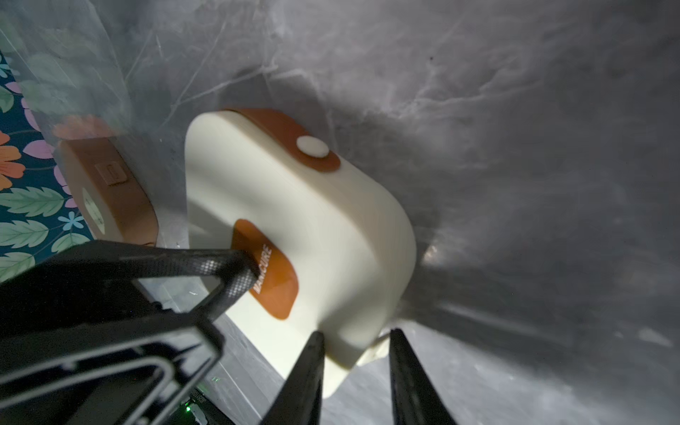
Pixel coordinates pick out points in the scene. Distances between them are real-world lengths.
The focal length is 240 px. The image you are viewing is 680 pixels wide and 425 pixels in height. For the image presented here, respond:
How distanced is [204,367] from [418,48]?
109mm

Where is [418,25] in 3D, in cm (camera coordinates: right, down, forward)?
(2.1, -4.9, 6.8)

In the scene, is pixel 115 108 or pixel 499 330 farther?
pixel 115 108

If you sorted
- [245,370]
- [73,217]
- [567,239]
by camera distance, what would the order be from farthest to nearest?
1. [73,217]
2. [245,370]
3. [567,239]

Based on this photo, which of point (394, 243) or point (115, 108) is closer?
point (394, 243)

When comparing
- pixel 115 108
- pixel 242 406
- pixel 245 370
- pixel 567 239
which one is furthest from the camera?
pixel 242 406

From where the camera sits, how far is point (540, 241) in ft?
0.224

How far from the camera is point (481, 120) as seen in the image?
6.7 centimetres

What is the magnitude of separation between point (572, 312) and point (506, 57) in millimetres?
70

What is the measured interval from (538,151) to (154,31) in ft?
0.622

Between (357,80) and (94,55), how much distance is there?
0.233 metres

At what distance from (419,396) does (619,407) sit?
64mm

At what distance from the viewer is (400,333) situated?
87 mm

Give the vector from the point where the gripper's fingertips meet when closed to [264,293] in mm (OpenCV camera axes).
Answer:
(-37, -16, 11)

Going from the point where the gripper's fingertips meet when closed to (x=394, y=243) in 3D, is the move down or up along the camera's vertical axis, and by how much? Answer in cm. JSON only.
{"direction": "up", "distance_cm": 4.0}

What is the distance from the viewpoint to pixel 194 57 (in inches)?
4.81

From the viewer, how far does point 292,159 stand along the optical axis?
80mm

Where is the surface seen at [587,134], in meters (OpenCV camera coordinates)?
(0.058, -0.017, 0.057)

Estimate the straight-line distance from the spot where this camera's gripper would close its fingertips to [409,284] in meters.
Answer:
0.034

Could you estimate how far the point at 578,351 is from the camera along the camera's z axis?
0.235 feet

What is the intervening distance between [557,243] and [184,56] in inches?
6.98

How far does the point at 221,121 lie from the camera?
0.085 metres

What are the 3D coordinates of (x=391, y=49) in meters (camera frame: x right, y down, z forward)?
(0.014, -0.046, 0.073)

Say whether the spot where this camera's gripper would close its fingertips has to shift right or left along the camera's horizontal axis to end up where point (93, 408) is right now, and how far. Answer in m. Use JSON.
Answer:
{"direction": "left", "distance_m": 0.067}

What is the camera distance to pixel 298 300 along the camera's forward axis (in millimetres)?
94

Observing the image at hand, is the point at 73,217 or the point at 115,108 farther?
the point at 73,217

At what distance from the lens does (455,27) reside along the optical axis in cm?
6.3
